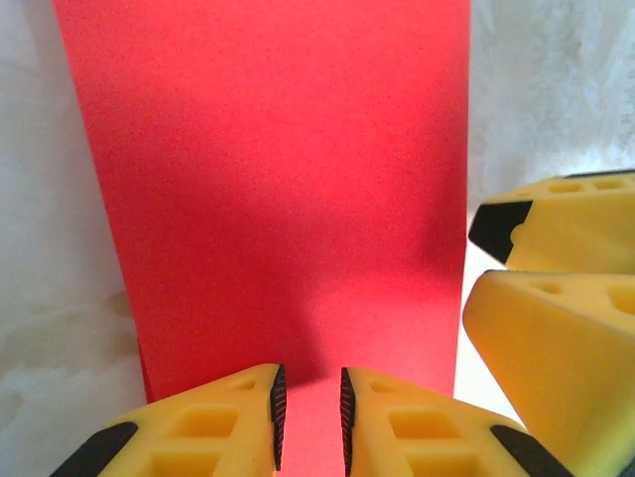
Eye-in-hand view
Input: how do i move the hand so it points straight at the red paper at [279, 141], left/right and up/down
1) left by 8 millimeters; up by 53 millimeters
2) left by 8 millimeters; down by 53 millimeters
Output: 1
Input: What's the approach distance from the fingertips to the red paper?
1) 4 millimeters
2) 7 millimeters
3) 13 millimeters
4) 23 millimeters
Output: 4
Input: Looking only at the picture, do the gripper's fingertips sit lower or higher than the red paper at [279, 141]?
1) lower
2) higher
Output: 1
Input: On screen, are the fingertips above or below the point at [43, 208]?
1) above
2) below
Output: 2
